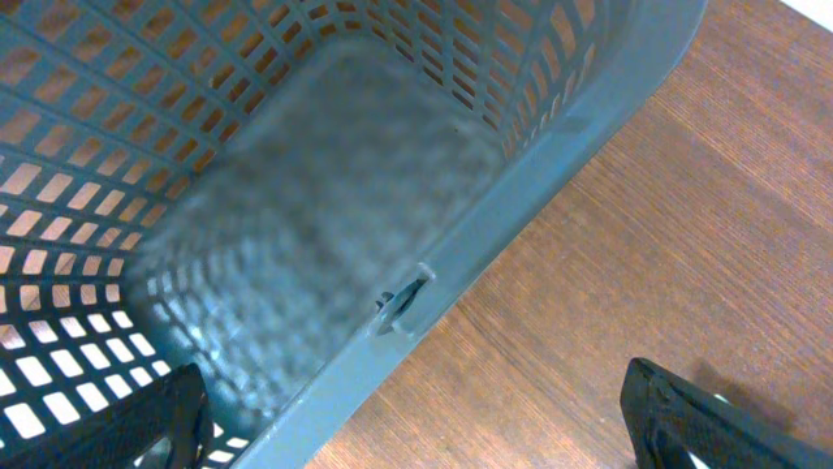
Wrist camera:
in-plane offset from the gripper axis to the grey basket located at x=151, y=86 = Left by 7.6 inches, then up by 1.4 inches
gripper approach offset of the grey basket located at x=151, y=86 = 9.8 inches
